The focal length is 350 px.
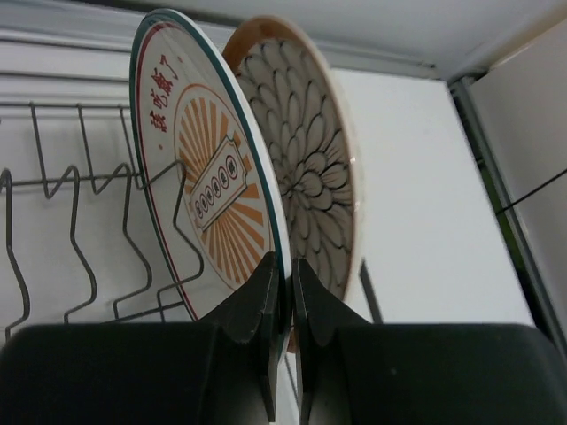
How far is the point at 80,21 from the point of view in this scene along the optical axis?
0.310 metres

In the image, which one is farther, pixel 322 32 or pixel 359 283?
pixel 322 32

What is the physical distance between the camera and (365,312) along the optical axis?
1.248ft

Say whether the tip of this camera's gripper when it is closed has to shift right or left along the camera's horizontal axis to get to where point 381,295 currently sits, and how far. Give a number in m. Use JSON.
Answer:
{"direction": "right", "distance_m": 0.107}

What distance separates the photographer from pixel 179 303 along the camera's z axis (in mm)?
283

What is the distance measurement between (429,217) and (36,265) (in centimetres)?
44.4

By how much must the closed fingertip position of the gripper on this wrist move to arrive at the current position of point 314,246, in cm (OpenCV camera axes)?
(1.5, -0.7, 2.6)

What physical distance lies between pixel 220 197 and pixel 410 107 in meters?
0.432

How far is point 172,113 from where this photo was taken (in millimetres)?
217

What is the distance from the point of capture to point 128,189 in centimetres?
28.7

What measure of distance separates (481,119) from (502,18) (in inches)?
8.37

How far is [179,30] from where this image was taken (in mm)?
164

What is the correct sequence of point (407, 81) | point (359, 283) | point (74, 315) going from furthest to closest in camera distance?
point (407, 81), point (359, 283), point (74, 315)

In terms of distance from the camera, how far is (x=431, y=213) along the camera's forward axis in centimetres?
48.8

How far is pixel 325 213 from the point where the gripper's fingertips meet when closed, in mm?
35

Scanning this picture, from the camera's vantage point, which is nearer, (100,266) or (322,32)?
(100,266)

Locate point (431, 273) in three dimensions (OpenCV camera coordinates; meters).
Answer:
(0.184, 0.073, 0.452)

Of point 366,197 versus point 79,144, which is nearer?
point 79,144

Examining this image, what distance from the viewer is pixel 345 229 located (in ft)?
0.509

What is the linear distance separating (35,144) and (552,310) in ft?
2.869

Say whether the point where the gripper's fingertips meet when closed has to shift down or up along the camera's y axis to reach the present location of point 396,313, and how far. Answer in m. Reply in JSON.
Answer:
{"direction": "down", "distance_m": 0.091}

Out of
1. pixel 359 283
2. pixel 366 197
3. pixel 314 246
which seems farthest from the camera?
pixel 366 197

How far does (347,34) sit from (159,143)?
1.277ft

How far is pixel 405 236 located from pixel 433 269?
0.061 metres

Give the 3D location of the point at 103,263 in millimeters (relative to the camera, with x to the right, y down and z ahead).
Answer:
(-143, 36, 266)

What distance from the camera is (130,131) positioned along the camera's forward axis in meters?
0.303

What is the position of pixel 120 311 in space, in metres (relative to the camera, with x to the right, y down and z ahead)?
(-0.128, 0.072, 0.263)
